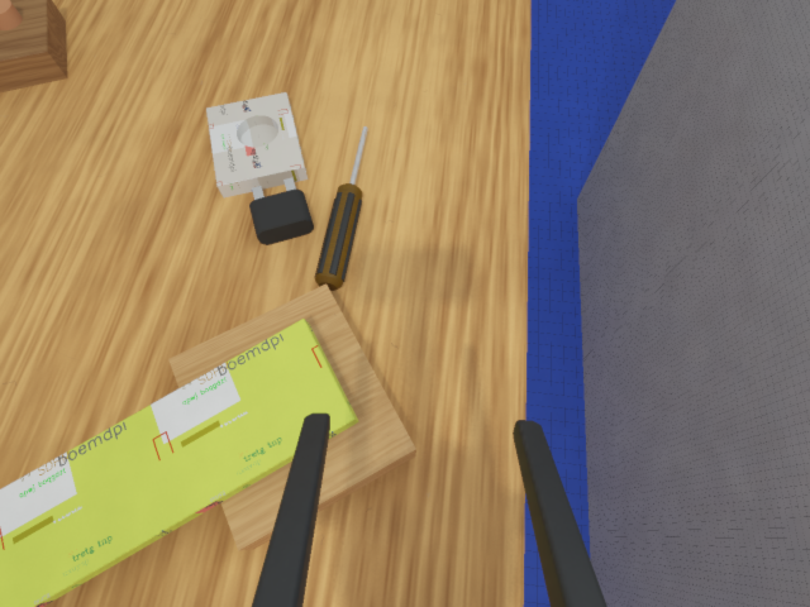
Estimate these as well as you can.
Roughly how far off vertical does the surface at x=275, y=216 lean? 90 degrees
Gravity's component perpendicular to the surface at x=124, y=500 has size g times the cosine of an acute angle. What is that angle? 8 degrees
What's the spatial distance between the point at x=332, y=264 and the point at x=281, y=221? 4.7 centimeters
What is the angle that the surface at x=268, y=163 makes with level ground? 0 degrees
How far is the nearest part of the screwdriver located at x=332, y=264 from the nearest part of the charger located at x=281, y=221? 1.0 centimeters
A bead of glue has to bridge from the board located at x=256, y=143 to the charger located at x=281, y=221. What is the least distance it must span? 0.5 centimeters
